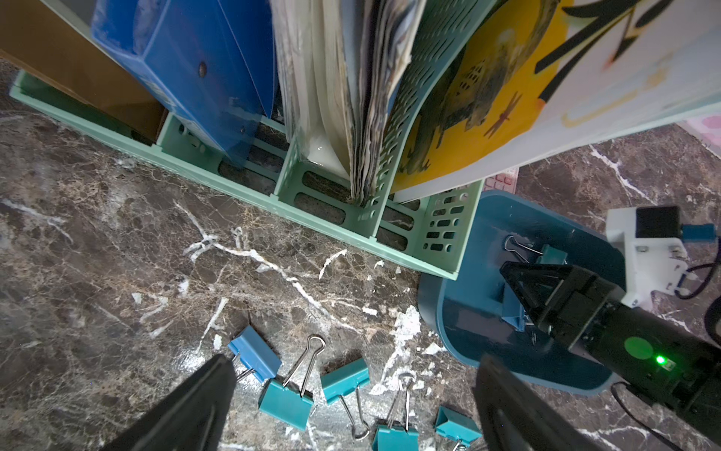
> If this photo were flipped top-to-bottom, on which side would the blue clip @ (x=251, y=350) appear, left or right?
left
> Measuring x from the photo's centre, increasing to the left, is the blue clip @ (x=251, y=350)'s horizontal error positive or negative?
positive
